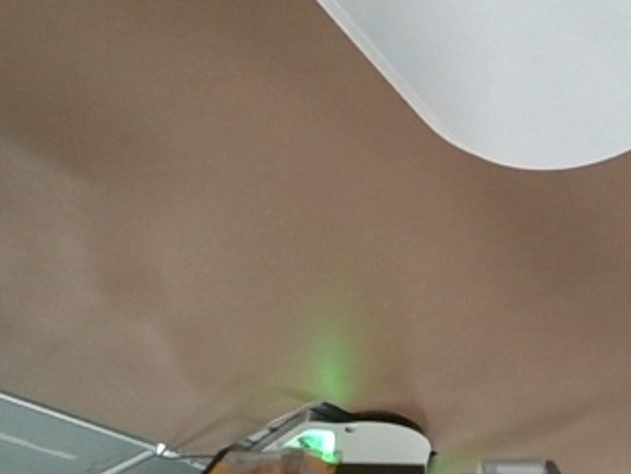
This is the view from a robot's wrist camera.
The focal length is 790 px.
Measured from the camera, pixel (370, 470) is 14.3 cm away.
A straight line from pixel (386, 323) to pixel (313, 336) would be 6.7 cm long.
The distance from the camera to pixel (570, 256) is 60.7 cm.
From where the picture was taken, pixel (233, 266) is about 62.6 cm away.
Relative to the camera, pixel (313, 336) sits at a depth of 70.6 cm.
